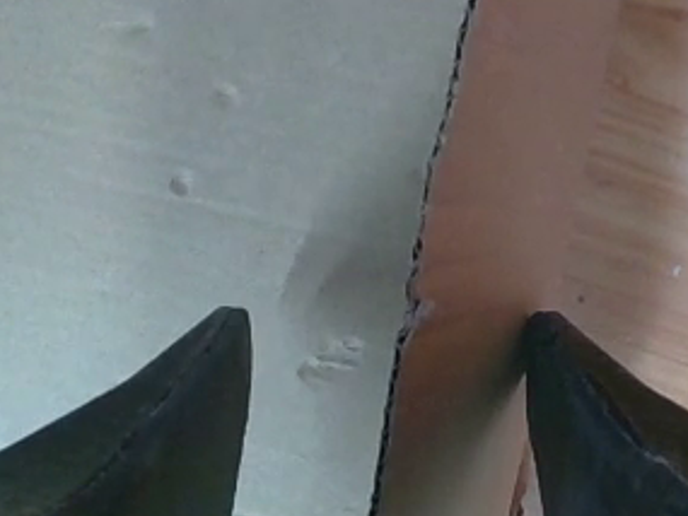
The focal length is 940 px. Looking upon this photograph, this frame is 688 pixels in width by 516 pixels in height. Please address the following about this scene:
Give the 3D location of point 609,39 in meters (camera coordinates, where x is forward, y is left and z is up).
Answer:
(0.169, -0.049, 0.040)

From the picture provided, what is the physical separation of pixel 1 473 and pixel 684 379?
0.15 m

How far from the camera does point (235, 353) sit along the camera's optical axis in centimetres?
13.8

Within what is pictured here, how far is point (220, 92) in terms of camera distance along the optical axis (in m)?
0.18

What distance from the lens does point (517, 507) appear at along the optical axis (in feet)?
0.72

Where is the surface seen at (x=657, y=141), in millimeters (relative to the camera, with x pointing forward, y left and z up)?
(177, -61, 23)

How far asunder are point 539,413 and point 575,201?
56mm

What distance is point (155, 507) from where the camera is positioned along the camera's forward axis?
9.5 cm

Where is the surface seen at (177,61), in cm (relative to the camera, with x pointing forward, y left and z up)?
(17.9, 3.1, 3.8)

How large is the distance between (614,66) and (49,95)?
0.11 meters

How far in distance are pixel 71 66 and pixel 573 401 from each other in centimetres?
12.2

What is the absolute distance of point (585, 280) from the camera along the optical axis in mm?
193

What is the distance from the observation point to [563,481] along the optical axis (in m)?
0.12

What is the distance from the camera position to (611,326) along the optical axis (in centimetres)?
19.7

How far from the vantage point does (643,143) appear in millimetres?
178

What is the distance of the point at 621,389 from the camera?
0.11m
